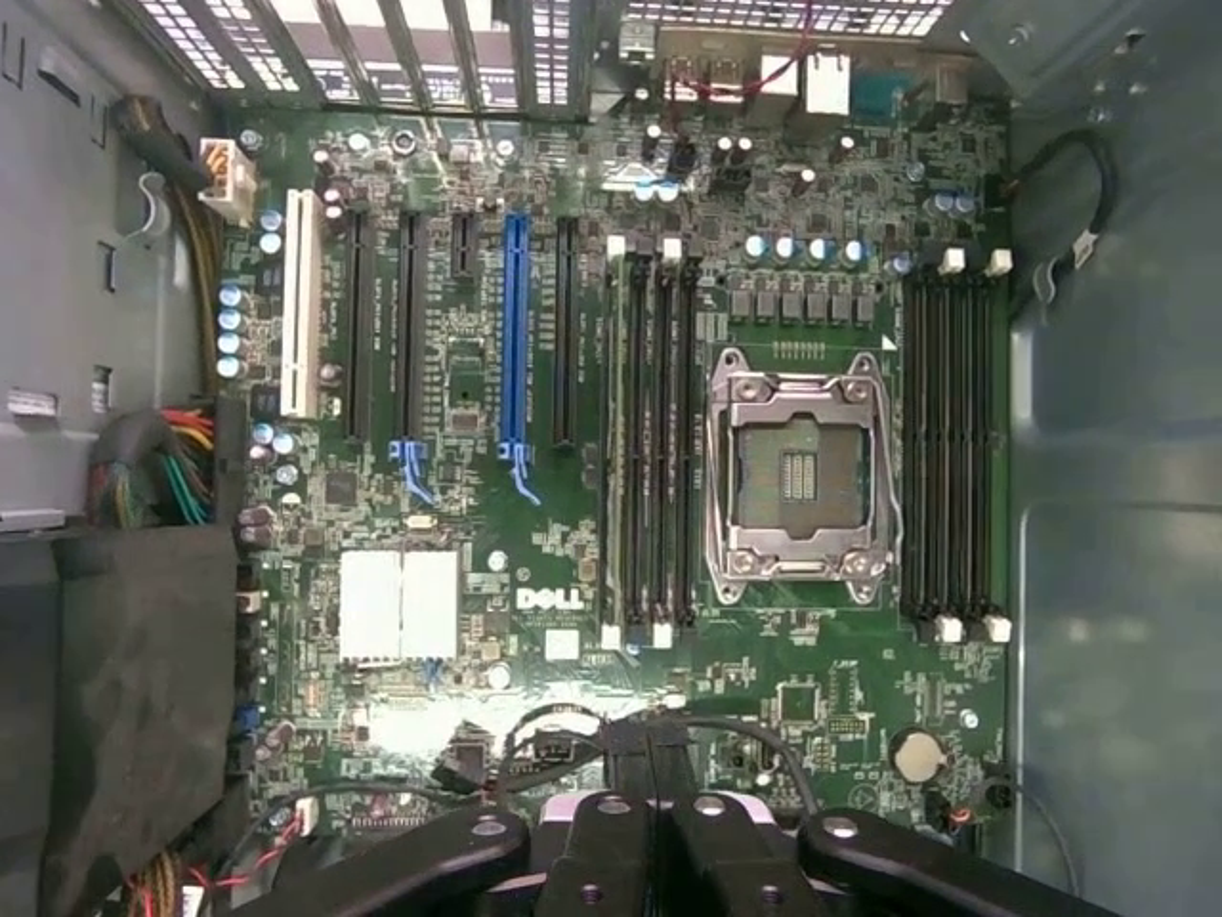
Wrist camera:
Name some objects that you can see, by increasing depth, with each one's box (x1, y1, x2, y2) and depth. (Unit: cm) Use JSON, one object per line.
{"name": "white power connector", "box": [197, 138, 258, 227], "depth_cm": 27.6}
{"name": "white PCI slot", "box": [281, 189, 323, 418], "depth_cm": 28.5}
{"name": "blue PCIe slot", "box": [498, 214, 540, 504], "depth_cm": 28.9}
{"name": "black PCIe slot", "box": [344, 208, 376, 441], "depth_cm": 29.4}
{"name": "black RAM slot", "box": [395, 212, 428, 441], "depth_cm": 29.5}
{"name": "black RAM slot", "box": [451, 212, 477, 279], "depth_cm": 29.7}
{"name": "black PCIe slot", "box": [621, 256, 651, 625], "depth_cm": 30.3}
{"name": "black PCIe slot", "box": [552, 218, 579, 447], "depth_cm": 30.4}
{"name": "green computer motherboard", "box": [225, 105, 1008, 823], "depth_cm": 30.5}
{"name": "black PCIe slot", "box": [670, 260, 701, 627], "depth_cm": 30.7}
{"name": "silver CPU socket", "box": [705, 348, 901, 604], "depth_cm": 30.8}

